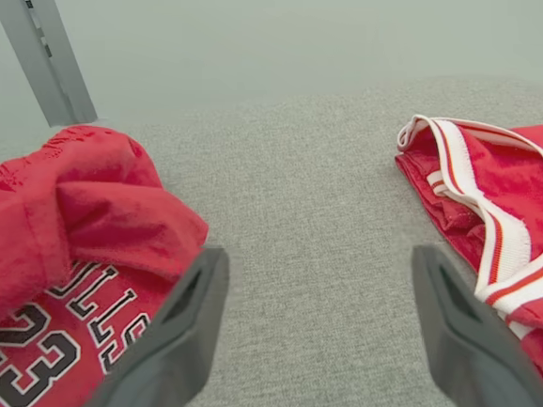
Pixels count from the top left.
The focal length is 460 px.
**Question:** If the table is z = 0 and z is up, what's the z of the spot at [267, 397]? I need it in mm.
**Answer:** 0

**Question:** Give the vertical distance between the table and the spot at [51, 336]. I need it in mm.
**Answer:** 28

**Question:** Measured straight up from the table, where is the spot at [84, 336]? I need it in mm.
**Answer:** 25

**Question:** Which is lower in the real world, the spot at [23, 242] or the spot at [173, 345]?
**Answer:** spot at [23, 242]

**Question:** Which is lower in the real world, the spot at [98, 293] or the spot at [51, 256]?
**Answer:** spot at [98, 293]

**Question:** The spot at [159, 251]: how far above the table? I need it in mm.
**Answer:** 36

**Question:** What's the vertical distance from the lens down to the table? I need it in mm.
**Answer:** 177

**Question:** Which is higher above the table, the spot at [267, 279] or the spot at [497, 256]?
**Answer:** spot at [497, 256]

